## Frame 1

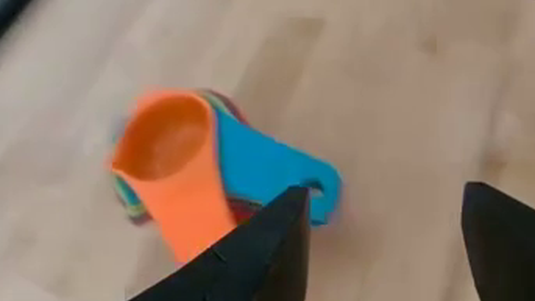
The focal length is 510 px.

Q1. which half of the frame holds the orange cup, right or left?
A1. left

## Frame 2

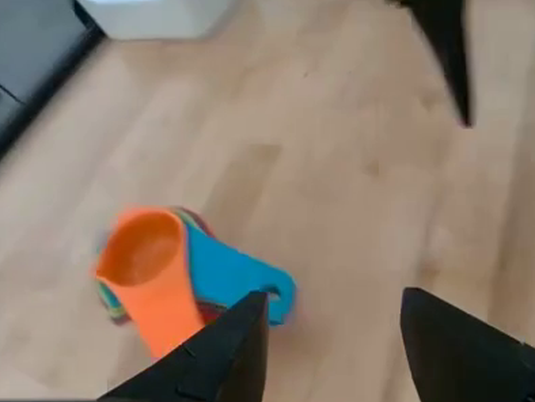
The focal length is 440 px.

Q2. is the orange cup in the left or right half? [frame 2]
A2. left

